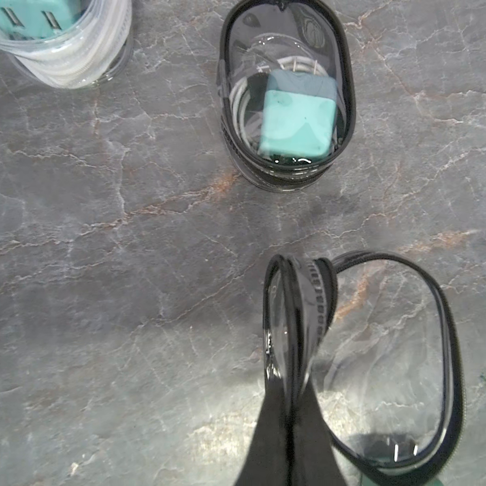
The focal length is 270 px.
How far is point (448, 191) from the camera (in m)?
0.20
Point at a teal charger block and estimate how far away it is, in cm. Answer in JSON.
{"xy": [296, 122], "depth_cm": 15.5}
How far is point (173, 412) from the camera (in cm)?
16.3
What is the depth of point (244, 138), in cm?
15.2
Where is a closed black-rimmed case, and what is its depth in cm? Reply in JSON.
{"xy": [281, 179], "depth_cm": 16.0}
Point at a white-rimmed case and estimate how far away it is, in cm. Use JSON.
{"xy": [79, 70], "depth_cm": 15.5}
